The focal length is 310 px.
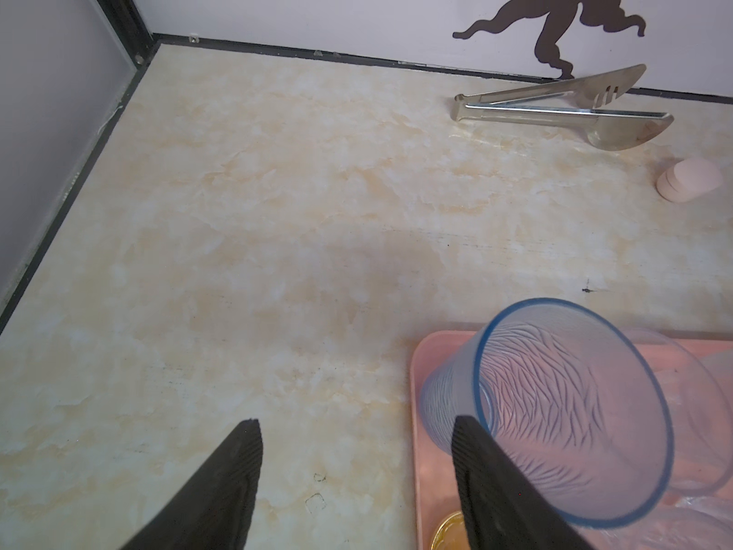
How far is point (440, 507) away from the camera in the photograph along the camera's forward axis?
235mm

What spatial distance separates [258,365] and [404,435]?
0.133 m

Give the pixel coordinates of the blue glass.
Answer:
[571,409]

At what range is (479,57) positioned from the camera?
0.448m

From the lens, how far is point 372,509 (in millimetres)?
234

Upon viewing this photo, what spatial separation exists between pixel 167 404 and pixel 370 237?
22.5 centimetres

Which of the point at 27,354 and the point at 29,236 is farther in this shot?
the point at 29,236

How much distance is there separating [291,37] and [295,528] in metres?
0.542

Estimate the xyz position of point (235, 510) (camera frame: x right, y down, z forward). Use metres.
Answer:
(-0.034, 0.056, 0.080)

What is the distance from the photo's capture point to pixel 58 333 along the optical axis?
25.8 cm

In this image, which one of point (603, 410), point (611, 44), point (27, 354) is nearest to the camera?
point (603, 410)

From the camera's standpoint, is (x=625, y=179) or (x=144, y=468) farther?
(x=625, y=179)

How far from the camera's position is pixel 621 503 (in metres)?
0.127

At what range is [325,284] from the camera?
295mm

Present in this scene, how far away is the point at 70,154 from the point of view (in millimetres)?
363

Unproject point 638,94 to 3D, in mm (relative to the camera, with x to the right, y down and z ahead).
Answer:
(403, -251, 462)

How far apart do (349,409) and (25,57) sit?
18.69 inches

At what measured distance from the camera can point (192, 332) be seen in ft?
0.881
